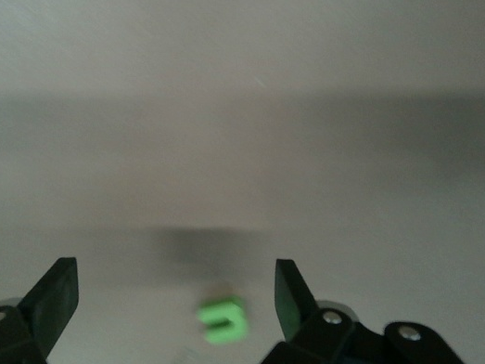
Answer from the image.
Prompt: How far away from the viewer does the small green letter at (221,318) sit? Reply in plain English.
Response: The distance between the lens and the small green letter at (221,318) is 203mm.

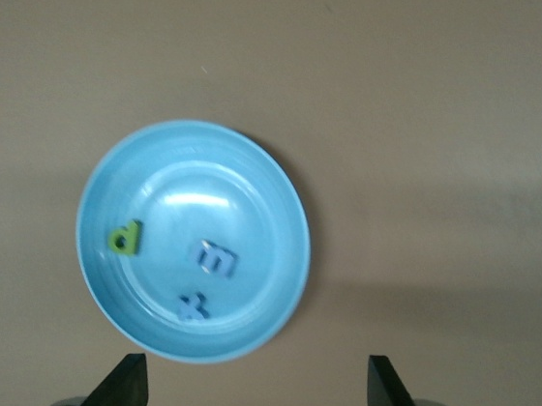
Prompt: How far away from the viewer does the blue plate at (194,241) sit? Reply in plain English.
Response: The distance between the lens and the blue plate at (194,241) is 327mm.

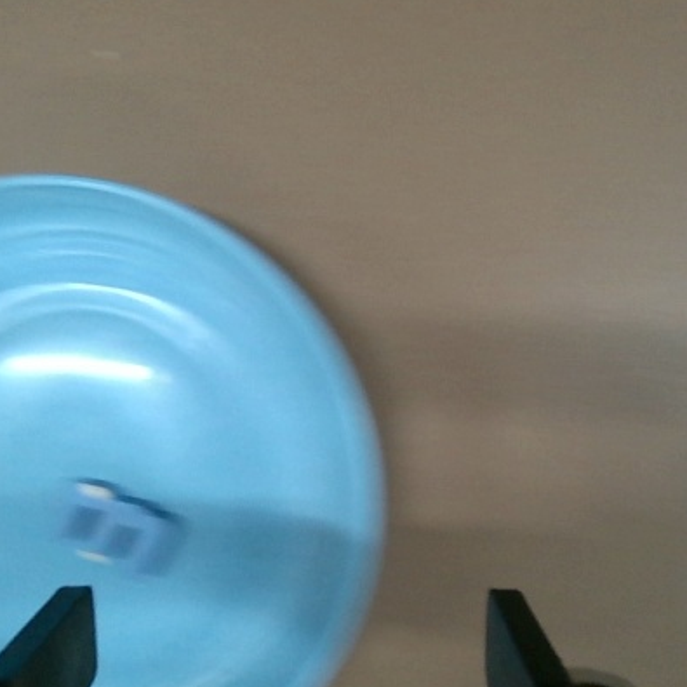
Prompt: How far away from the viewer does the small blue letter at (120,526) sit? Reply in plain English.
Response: The distance between the lens and the small blue letter at (120,526) is 222mm.

